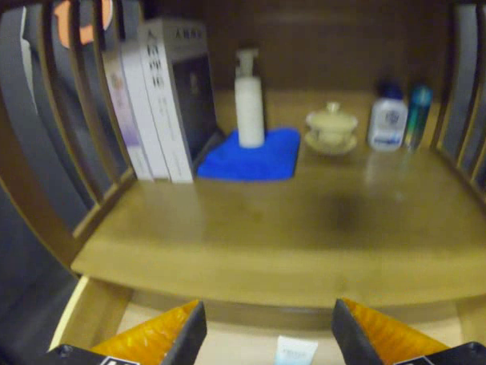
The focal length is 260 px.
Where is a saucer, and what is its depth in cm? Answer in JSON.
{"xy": [332, 149], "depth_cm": 38.8}
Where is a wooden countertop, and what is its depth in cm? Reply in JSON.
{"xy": [299, 239], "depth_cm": 25.8}
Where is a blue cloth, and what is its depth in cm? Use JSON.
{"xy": [252, 155], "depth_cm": 38.3}
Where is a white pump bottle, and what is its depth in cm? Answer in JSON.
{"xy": [249, 99], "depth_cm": 36.7}
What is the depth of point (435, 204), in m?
0.292
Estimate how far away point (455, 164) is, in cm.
34.3
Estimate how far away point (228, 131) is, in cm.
45.7
